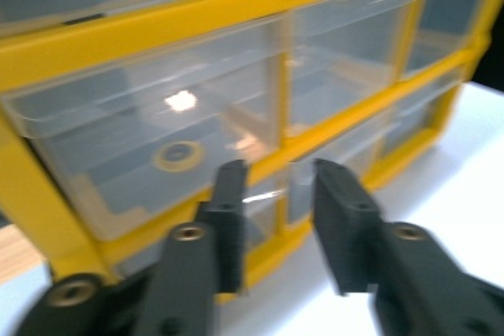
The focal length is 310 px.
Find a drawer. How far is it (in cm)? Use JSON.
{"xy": [135, 125], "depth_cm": 12.4}
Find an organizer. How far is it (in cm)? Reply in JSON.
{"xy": [329, 69], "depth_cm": 19.0}
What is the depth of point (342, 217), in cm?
8.1
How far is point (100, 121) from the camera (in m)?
0.113
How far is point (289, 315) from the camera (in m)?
0.235
